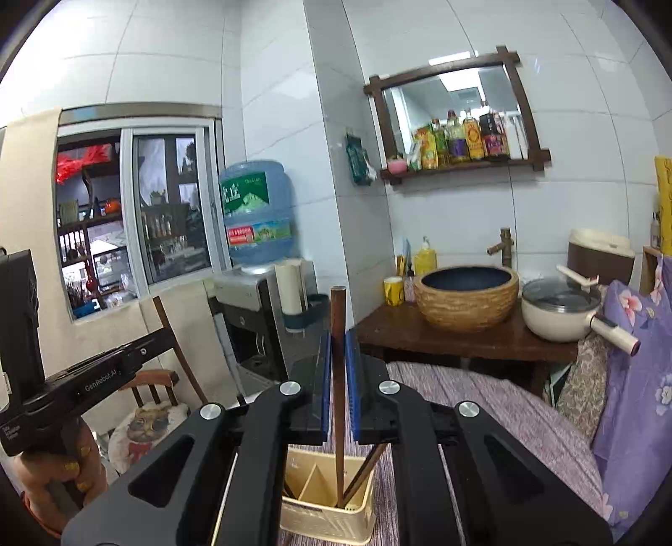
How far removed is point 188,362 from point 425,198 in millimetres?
1250

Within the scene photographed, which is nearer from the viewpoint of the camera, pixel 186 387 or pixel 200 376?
pixel 186 387

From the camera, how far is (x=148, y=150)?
786 mm

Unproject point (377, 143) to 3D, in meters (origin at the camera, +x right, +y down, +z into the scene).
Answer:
(0.200, -0.618, 1.135)

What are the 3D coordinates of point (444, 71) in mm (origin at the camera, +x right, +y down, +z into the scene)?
(470, -869, 799)

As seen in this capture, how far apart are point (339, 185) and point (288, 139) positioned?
307 millimetres

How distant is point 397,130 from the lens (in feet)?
3.508

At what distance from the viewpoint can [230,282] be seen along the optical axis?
89.6 centimetres

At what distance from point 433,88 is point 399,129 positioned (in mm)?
271

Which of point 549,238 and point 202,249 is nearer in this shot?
point 549,238

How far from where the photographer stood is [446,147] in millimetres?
898

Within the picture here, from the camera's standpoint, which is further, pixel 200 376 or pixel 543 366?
pixel 200 376

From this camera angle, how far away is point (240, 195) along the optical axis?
0.831m

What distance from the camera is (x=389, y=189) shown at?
1176 millimetres

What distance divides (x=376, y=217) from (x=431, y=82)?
70.8 centimetres

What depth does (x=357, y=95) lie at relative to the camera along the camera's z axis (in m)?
1.013

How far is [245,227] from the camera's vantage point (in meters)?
0.857

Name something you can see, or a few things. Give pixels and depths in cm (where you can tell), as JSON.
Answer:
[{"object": "purple floral cloth", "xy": [638, 360]}, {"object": "table", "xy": [504, 403], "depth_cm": 39.8}]
